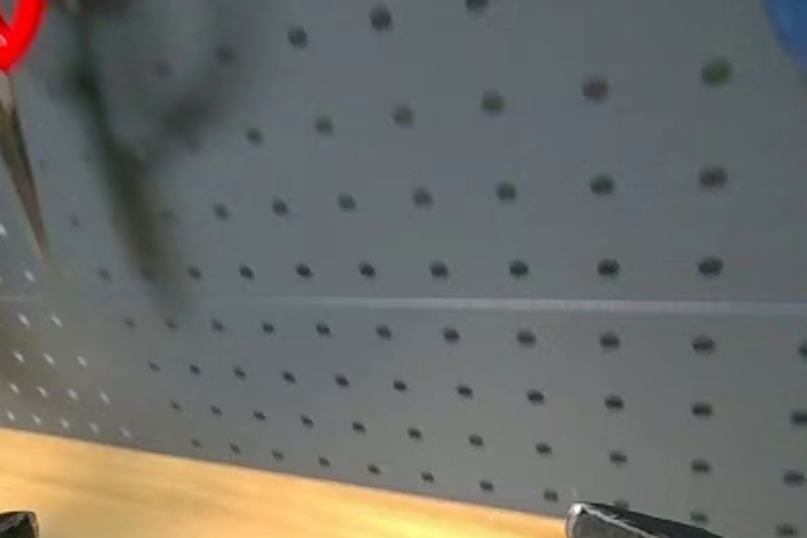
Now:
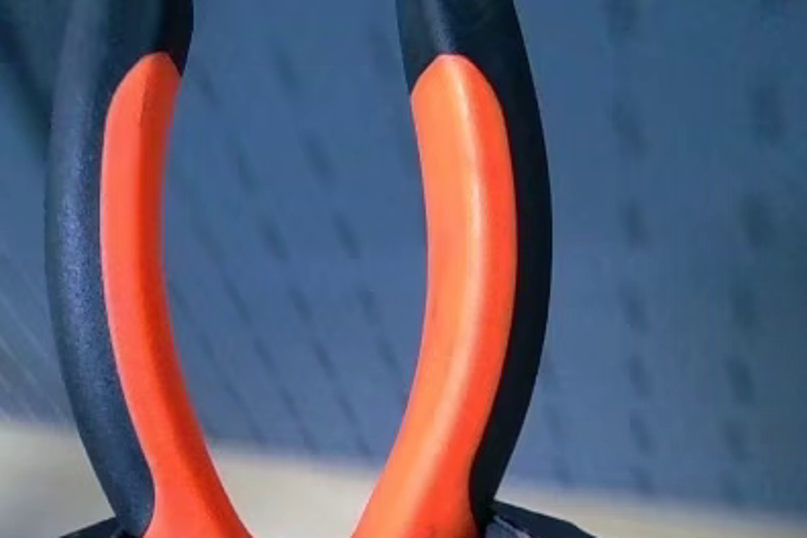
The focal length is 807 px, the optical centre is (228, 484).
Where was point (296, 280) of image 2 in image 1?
[325, 310]
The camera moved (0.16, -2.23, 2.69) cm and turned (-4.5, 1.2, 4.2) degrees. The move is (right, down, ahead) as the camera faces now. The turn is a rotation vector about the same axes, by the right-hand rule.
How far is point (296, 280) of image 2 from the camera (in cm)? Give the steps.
Same point in image 1: (325, 310)
Lens distortion: small
Corrected for the turn = (325, 310) rotated by (4.5, -1.2, -4.2) degrees = (294, 237)
Parallax in y = 237 - 280 = -43 px
Pixels from centre = 237 - 484 = -247 px
Depth = (focal length * move down - pixels from centre * move ahead) / parallax = (807 * (-2.23) - (-247) * 2.69) / (-43) = (-1799.61 - (-664.43)) / (-43) = -1135.18 / (-43) = 26.4 cm
